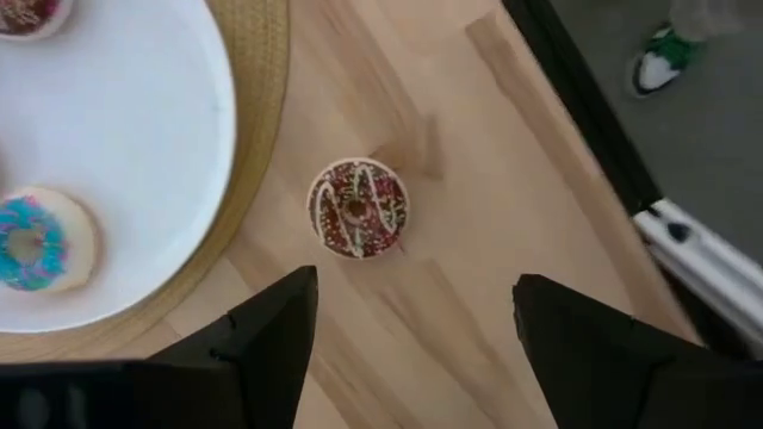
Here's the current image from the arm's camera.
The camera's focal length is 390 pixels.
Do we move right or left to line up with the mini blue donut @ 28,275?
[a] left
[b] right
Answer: [a]
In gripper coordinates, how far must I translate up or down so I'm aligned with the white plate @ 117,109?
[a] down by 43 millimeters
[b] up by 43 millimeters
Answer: [b]
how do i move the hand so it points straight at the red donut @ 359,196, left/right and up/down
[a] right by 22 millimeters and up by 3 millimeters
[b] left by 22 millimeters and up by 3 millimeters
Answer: [b]
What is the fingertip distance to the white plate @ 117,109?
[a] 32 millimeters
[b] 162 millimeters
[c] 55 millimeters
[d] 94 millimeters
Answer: [b]
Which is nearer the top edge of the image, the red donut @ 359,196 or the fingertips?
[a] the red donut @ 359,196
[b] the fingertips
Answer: [a]
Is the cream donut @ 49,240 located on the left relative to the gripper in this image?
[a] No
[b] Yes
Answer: [b]
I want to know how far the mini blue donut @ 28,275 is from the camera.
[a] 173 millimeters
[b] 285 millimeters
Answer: [a]
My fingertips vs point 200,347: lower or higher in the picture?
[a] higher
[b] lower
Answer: [a]
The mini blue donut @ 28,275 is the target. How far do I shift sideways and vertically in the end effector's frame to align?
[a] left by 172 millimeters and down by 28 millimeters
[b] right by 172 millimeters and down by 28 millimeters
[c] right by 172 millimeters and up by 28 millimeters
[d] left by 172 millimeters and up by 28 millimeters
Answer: [a]
